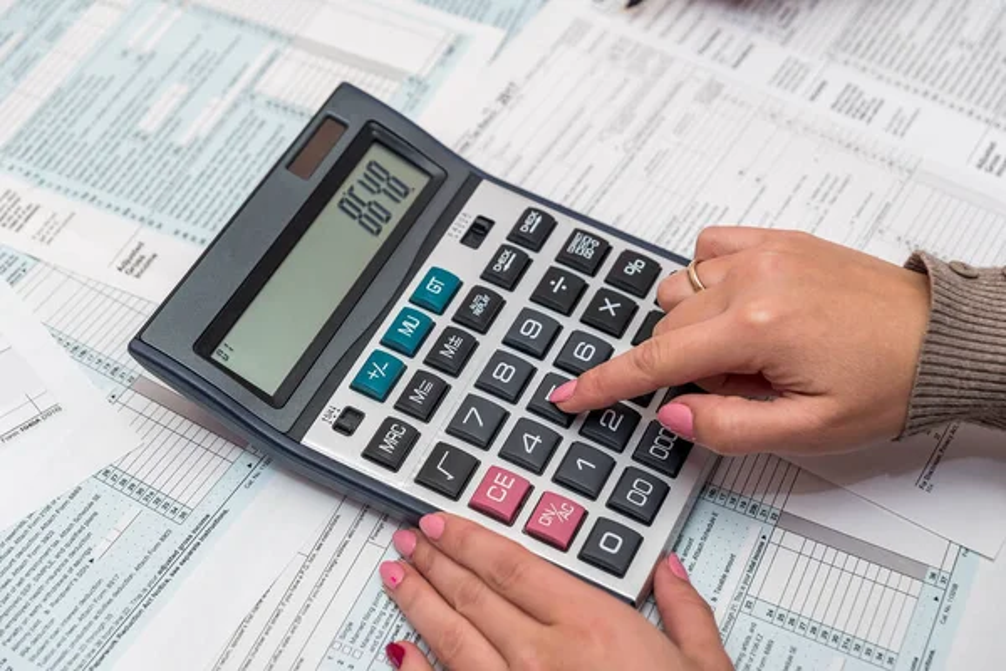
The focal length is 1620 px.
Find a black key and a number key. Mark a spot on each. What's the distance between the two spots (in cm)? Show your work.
Black key: at (446, 470), depth ~ 58.6 cm
Number key: at (584, 470), depth ~ 58.7 cm
Offset in the image plane ~ 5.0 cm
Depth offset = 58.7 - 58.6 = 0.1 cm
Straight-line distance = sqrt(offset in the image plane**2 + depth offset**2) = sqrt(5.0**2 + 0.1**2) = 5.0 cm
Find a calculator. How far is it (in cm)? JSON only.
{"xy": [431, 346], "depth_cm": 61.5}
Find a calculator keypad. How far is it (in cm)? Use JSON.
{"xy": [502, 386], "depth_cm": 60.4}
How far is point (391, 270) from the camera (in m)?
0.635
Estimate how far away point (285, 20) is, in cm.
78.2
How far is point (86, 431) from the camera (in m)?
0.641
